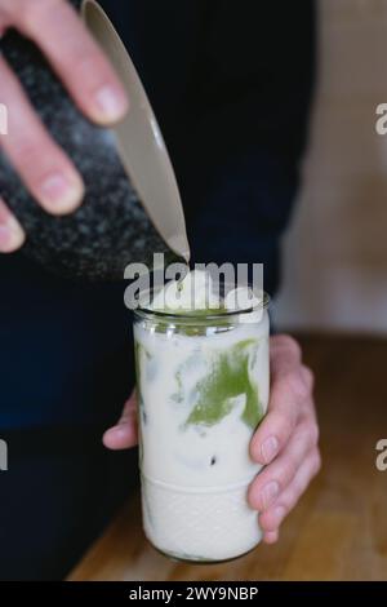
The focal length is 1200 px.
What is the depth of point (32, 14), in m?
0.517
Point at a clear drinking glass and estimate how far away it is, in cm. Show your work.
Position in the image: (199, 428)
Edge pixels: (196, 559), (201, 311)
Span in the image = √((201 - 196)² + (559 - 311)²) = 248 px
True span ≈ 13.0 cm
Distance = focal length × true span / span in the image = 1200 × 13.0 / 248 = 62.9 cm
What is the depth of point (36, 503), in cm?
77.6
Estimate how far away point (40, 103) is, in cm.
52.7
